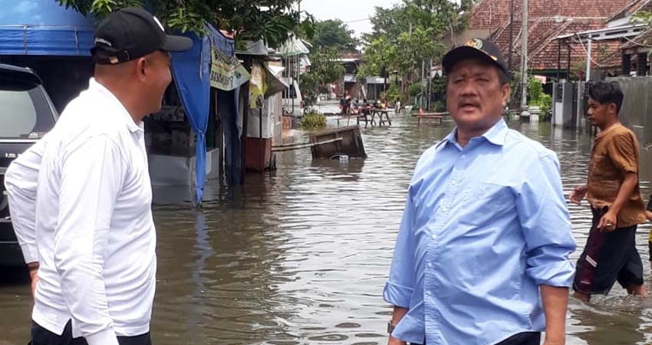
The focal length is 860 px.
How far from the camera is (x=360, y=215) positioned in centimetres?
1112

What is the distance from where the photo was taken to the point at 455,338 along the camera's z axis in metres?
2.84

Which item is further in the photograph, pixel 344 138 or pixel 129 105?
pixel 344 138

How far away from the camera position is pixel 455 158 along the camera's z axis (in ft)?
9.77

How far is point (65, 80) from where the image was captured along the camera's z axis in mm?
12039

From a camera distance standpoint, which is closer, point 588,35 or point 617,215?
point 617,215

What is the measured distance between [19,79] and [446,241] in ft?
17.0

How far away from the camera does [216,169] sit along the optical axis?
1472 cm

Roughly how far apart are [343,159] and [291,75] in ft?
41.6

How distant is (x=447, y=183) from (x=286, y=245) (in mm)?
6299

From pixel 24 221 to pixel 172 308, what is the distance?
3.75 m

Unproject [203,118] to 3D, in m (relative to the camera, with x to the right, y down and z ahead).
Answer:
(-1.54, -0.68, 10.78)

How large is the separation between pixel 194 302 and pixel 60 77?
6336 mm

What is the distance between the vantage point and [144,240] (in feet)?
8.43

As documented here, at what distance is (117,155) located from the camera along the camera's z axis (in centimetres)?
240

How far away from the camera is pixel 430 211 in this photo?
294 centimetres

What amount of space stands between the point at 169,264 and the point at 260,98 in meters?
6.43

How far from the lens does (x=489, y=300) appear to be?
2.80 meters

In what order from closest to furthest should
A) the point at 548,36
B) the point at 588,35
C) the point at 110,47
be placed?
the point at 110,47 → the point at 588,35 → the point at 548,36

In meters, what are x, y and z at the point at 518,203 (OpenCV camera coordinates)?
(0.63, 0.10, 2.80)

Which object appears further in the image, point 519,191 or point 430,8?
point 430,8

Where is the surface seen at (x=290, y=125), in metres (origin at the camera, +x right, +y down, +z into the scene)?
(-1.33, -1.76, 31.95)

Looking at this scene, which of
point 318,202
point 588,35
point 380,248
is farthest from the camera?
point 588,35
